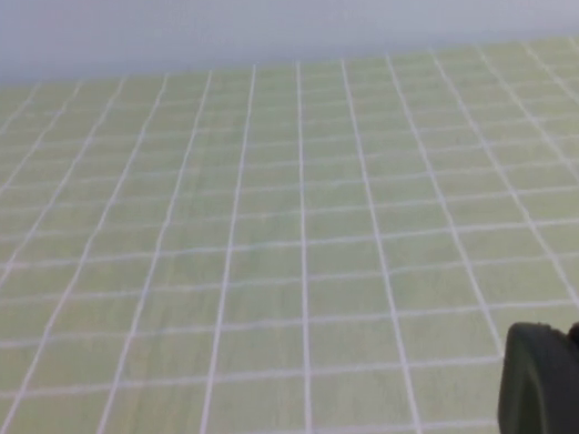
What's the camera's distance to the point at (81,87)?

~0.748 m.

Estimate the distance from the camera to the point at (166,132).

~0.618 m.

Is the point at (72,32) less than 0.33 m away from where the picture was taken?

No.

